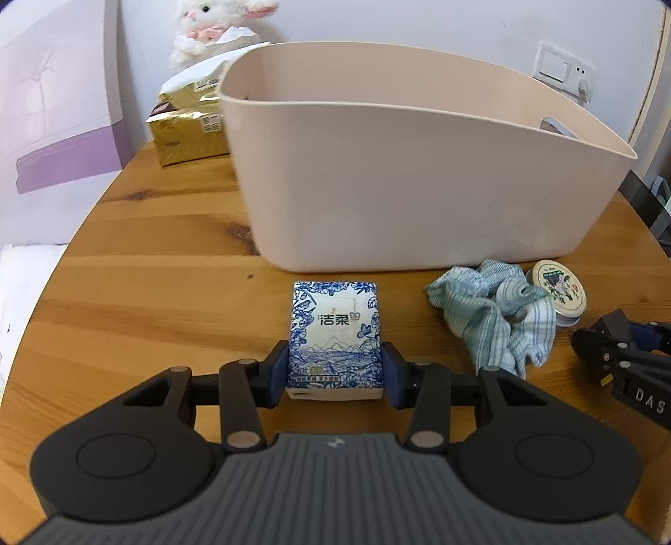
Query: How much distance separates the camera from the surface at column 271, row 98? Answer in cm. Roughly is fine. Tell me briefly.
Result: 27 centimeters, roughly.
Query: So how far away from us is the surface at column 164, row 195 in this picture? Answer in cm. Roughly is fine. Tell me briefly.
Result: Estimated at 27 centimeters.
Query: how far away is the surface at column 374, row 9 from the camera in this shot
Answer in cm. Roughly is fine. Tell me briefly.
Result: I'd estimate 39 centimeters.
